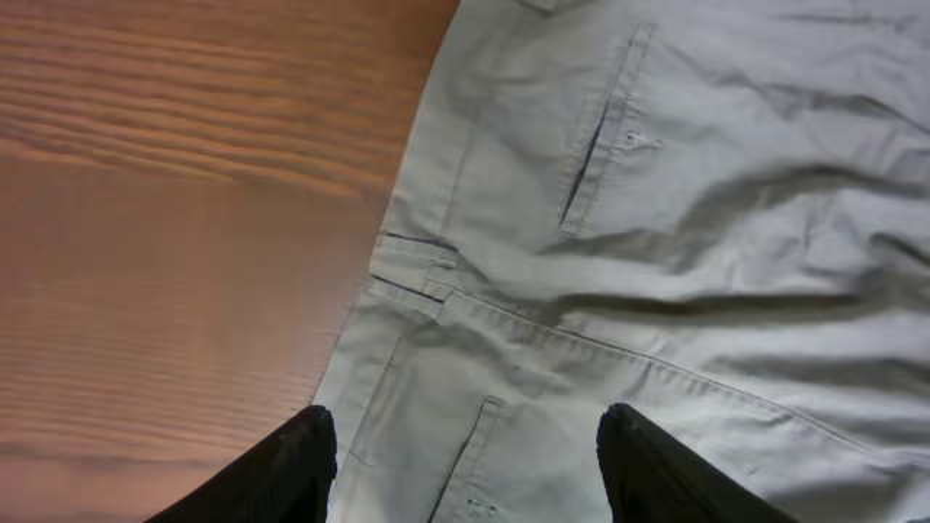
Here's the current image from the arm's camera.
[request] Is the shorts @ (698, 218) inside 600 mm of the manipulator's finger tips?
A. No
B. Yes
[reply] B.
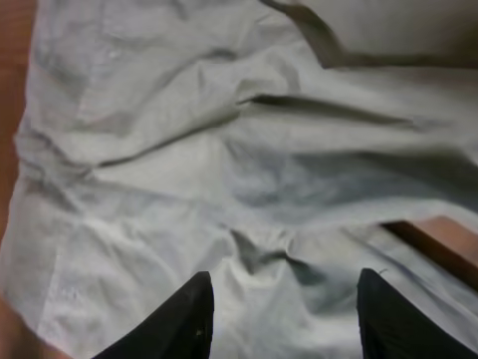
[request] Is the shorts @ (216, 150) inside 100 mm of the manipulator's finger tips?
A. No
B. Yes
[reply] A.
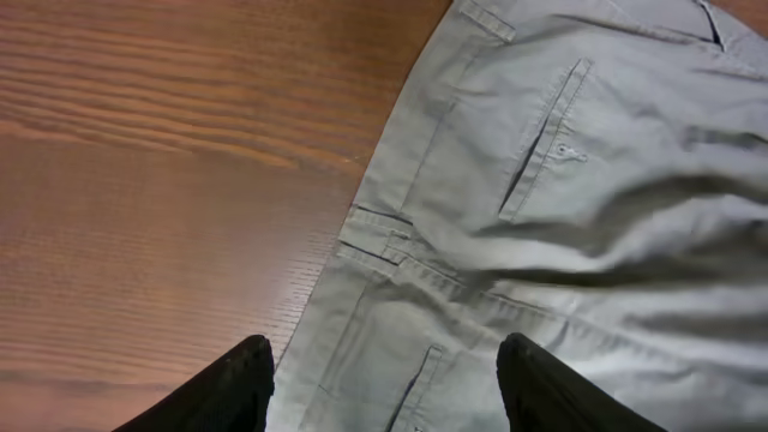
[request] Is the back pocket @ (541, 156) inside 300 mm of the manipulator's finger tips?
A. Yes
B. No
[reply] A.
